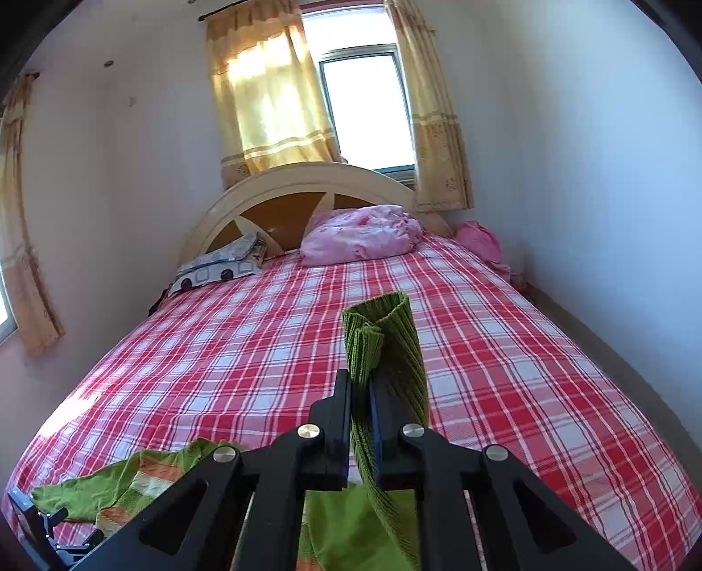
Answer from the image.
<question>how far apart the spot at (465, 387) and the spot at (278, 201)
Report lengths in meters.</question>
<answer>1.491 meters.</answer>
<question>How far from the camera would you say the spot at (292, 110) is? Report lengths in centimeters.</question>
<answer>141.9 centimeters.</answer>
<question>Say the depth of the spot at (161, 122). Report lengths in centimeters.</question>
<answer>142.1 centimeters.</answer>
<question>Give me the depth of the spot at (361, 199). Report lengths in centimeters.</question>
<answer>153.7 centimeters.</answer>
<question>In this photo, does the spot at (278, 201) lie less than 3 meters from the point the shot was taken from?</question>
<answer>Yes.</answer>
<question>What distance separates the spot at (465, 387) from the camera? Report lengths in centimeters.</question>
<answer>42.3 centimeters.</answer>
